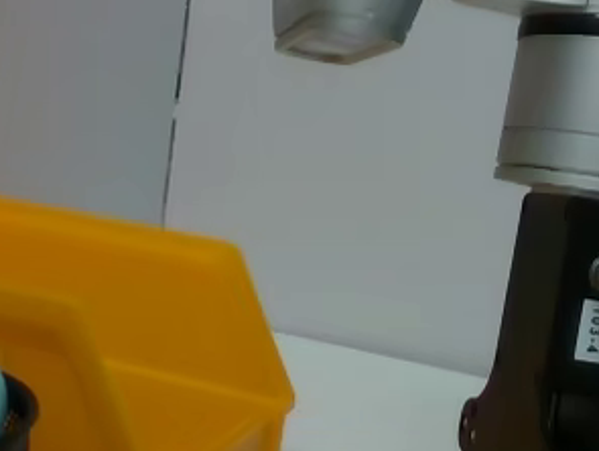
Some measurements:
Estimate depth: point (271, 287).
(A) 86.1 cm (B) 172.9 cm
(A)
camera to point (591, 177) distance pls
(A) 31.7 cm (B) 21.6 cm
(A)
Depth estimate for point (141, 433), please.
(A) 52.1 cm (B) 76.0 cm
(A)
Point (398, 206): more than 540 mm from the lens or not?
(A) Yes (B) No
(A)
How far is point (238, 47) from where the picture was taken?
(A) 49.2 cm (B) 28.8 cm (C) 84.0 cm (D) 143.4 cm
(C)
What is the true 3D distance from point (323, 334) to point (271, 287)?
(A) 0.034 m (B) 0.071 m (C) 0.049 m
(C)
